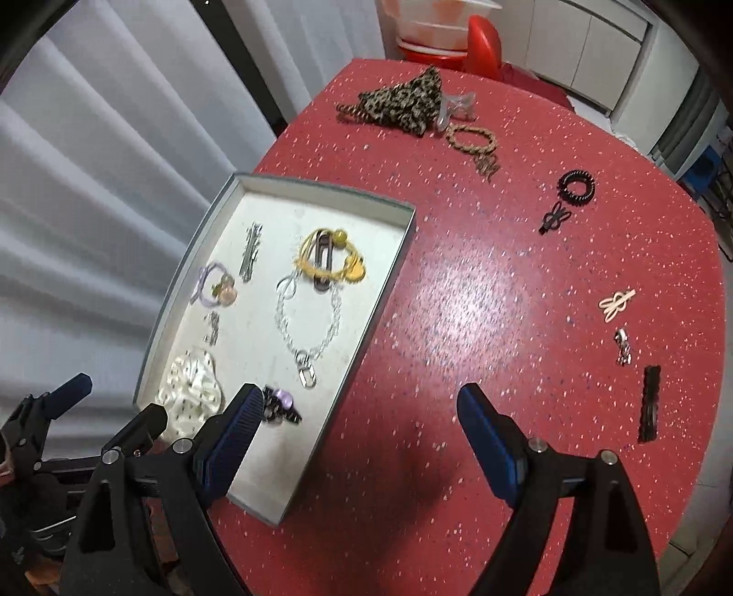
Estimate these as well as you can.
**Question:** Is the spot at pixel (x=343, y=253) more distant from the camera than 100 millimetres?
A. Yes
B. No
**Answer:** A. Yes

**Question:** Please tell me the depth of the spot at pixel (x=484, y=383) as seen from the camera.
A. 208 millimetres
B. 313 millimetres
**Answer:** A. 208 millimetres

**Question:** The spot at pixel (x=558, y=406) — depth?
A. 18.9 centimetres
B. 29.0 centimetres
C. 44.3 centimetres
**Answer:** A. 18.9 centimetres

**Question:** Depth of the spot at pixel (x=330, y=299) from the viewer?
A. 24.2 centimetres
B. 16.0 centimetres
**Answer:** A. 24.2 centimetres

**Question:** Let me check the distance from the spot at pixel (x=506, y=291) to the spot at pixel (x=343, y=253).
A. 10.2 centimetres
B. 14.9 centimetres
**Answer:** B. 14.9 centimetres

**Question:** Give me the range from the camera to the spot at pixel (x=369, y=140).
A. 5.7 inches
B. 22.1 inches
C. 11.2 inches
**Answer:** C. 11.2 inches

